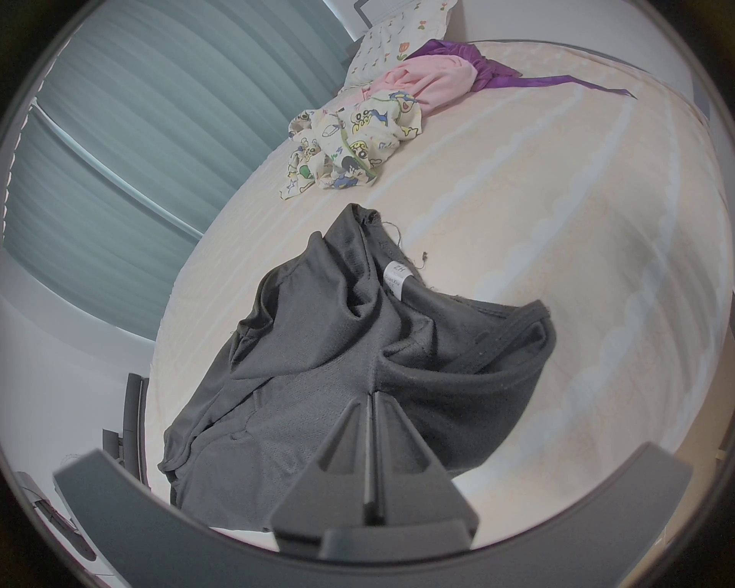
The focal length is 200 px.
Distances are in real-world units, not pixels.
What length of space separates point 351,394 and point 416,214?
14.6 centimetres

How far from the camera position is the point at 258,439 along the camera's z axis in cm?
12.3

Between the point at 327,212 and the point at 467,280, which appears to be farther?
the point at 327,212

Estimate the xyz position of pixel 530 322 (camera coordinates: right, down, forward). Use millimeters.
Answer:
(78, 13, 78)

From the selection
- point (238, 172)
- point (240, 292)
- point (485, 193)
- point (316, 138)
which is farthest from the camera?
point (238, 172)

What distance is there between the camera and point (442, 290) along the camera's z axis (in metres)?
0.124

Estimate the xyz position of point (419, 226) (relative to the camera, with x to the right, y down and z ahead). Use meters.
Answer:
(0.043, -0.056, 0.155)

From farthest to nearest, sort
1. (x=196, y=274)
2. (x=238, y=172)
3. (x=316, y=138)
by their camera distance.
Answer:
(x=238, y=172), (x=196, y=274), (x=316, y=138)

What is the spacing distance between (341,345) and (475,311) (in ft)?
0.267

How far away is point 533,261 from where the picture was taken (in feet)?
0.324

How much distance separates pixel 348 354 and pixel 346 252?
0.085m

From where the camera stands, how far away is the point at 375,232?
0.168 meters

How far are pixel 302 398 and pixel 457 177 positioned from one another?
8.65 inches

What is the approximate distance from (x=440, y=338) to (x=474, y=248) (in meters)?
0.066

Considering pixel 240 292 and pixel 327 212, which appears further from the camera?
pixel 240 292

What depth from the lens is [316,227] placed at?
9.13 inches

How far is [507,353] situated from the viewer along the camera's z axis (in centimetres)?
8.2

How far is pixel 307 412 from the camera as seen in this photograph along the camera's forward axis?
0.372ft

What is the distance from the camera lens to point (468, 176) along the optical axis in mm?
149

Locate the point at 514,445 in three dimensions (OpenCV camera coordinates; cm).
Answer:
(7.2, 7.4, 6.8)

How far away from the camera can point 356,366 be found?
0.363ft

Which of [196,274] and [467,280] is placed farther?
[196,274]

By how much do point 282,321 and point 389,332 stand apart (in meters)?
0.111
